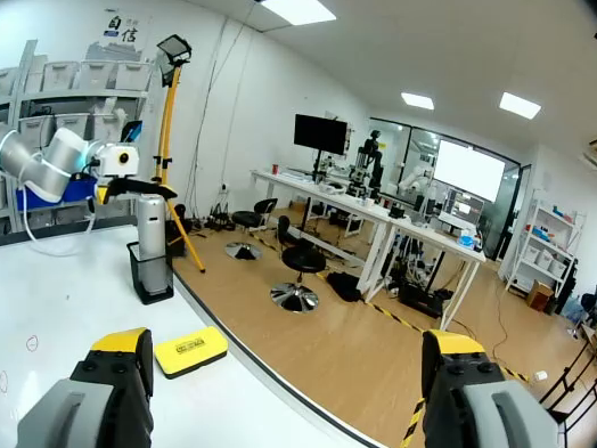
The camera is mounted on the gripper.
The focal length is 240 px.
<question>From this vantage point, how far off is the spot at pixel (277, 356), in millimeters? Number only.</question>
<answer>1220</answer>
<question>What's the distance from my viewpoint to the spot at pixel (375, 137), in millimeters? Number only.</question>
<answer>3759</answer>
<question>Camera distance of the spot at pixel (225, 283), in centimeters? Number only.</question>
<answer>177.8</answer>
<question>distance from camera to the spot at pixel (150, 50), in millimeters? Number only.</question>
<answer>1504</answer>
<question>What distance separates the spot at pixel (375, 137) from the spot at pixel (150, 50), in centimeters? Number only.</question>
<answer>350.7</answer>
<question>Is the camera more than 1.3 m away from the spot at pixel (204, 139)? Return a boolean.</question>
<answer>True</answer>
